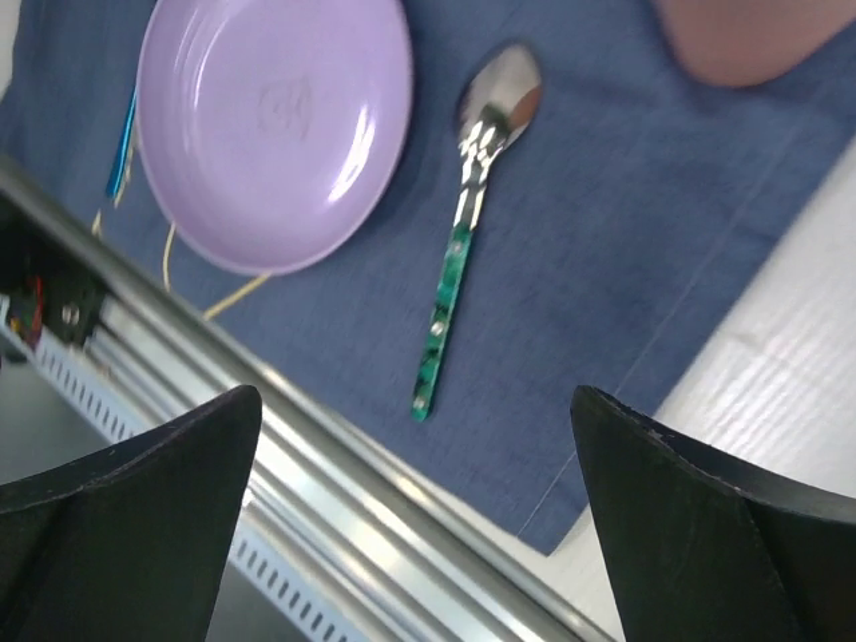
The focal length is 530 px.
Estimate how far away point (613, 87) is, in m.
0.246
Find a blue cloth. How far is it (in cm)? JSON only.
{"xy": [652, 186], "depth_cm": 24.6}
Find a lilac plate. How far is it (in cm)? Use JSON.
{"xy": [274, 100], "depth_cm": 32.4}
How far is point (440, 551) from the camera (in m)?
0.324
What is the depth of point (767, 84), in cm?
22.1
